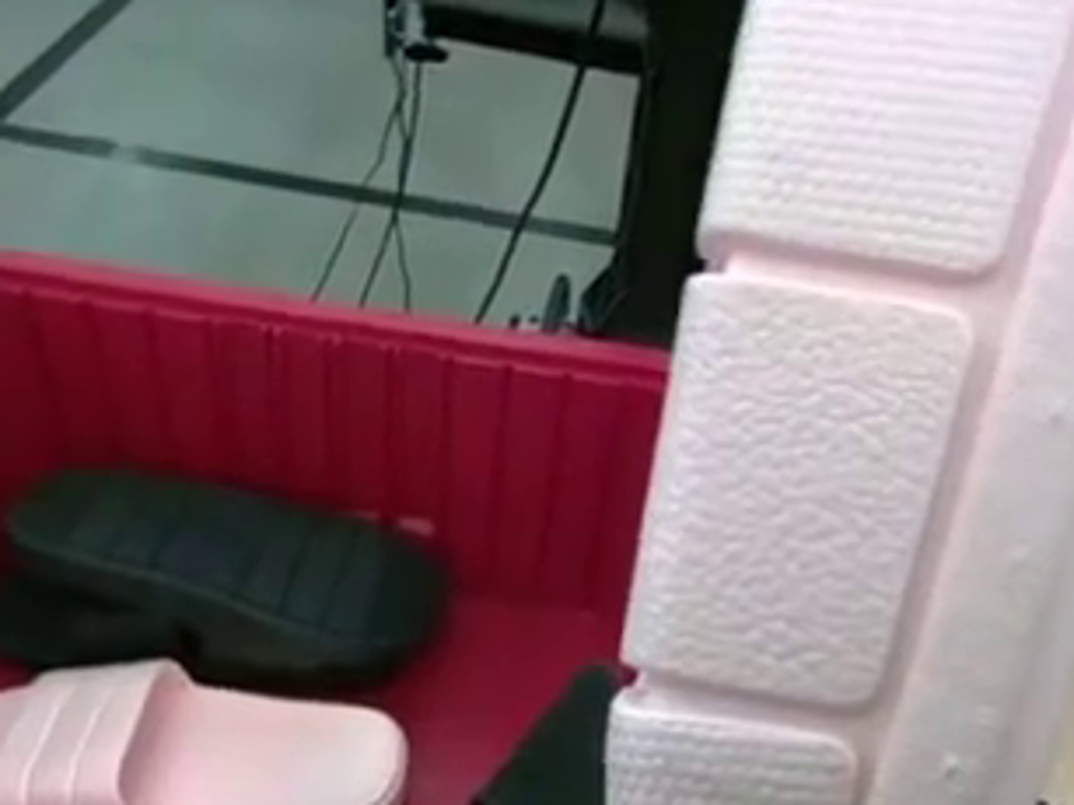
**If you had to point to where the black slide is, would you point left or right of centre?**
left

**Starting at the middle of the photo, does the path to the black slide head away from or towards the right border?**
away from

